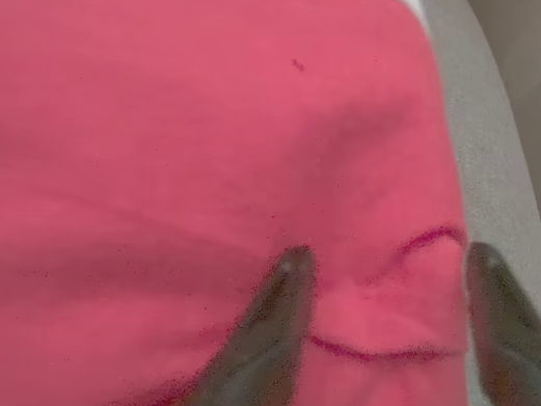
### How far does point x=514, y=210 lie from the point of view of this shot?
25 centimetres or so.

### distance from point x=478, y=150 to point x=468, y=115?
Just about 2 centimetres.

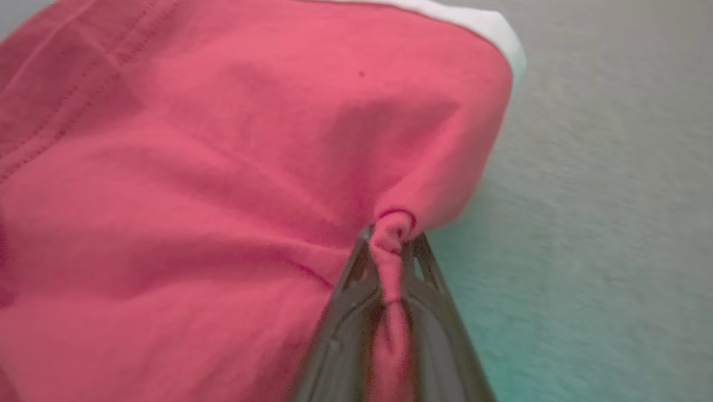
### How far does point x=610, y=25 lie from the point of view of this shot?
21 centimetres or so.

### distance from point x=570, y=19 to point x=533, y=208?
Just about 15 centimetres.

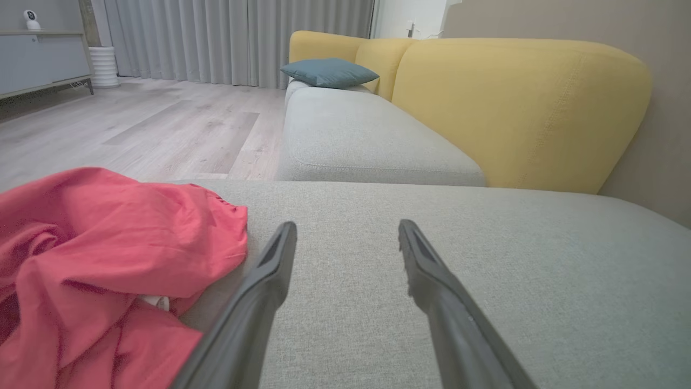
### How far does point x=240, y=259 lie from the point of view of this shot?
23 centimetres or so.

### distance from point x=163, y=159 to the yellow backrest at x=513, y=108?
Just about 148 centimetres.

